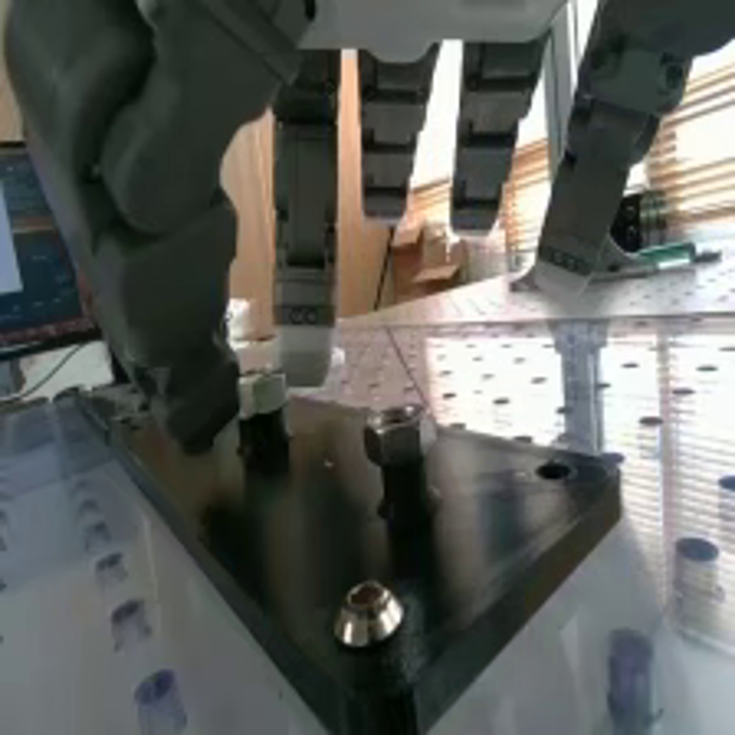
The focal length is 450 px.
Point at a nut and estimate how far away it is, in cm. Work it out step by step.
Location: (401, 434)
Opposite edges: (364, 442), (435, 428)
Size in the image = √((435 - 364)² + (442 - 428)²) = 72 px
True size ≈ 1.4 cm
Distance = focal length · true size / size in the image = 450 · 1.4 / 72 = 8.8 cm
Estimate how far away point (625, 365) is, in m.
0.18
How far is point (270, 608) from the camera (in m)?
0.07
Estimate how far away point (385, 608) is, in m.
0.06
